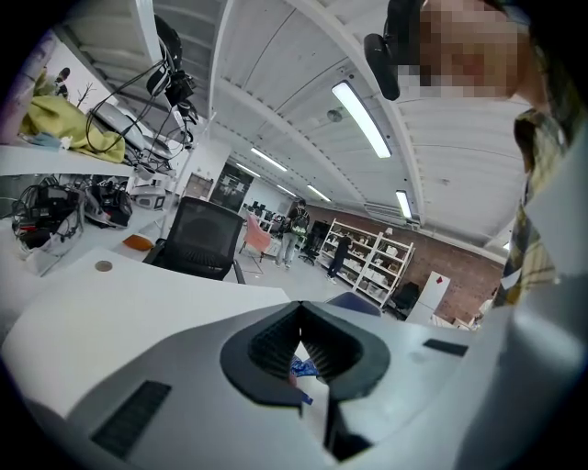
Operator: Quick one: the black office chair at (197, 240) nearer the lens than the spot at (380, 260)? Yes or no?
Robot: yes
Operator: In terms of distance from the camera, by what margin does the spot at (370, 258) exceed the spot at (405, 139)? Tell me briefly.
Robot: The spot at (370, 258) sits 8.3 ft further back.
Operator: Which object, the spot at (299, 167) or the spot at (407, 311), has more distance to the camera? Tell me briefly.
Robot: It would be the spot at (299, 167).
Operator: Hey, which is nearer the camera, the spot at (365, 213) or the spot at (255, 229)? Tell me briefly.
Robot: It looks like the spot at (255, 229) is nearer.
